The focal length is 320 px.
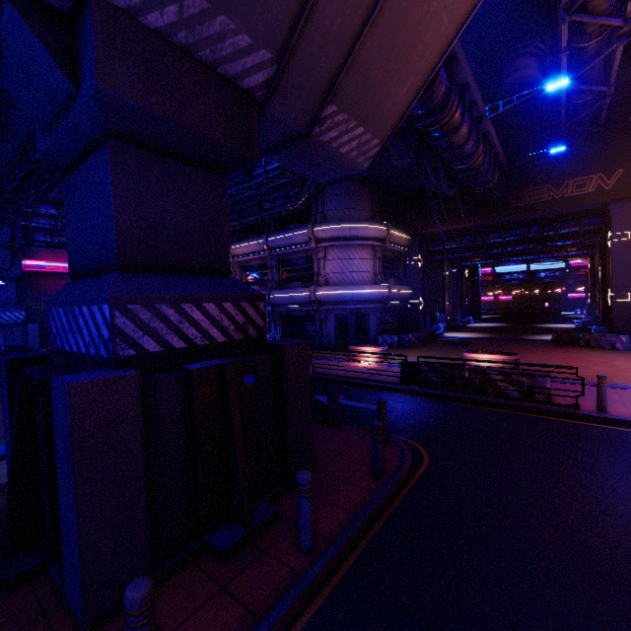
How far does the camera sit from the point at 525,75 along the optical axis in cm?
2025

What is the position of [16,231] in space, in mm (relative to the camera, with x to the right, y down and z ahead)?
(-21325, -6008, 22484)

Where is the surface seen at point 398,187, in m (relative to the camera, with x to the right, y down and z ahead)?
(6.85, -10.50, 25.95)

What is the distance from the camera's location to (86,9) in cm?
404

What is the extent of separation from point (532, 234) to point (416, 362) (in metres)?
20.4

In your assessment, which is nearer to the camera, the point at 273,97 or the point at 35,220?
the point at 273,97

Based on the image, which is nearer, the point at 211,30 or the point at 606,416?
the point at 211,30

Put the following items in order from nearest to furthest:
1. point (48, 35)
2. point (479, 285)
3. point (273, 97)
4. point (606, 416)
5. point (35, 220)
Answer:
point (48, 35), point (273, 97), point (606, 416), point (35, 220), point (479, 285)

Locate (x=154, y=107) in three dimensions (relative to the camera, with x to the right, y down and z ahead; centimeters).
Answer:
(-231, -298, 453)

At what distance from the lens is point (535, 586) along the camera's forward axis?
395 cm

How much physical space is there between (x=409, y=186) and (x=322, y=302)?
12138 millimetres

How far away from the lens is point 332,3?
5.69 metres

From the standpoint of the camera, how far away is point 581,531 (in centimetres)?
482

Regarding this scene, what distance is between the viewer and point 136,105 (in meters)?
4.36

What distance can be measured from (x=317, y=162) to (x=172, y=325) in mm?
6487

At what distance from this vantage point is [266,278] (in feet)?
86.3

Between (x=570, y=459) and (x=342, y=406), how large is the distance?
6.20 metres

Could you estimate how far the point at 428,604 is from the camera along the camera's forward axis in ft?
12.3

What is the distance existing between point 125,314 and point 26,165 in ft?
46.9

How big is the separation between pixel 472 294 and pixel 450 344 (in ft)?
100

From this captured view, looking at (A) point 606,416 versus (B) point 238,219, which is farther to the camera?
(B) point 238,219

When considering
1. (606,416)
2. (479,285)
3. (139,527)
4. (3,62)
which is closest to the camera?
(139,527)

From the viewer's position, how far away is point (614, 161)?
19781 millimetres
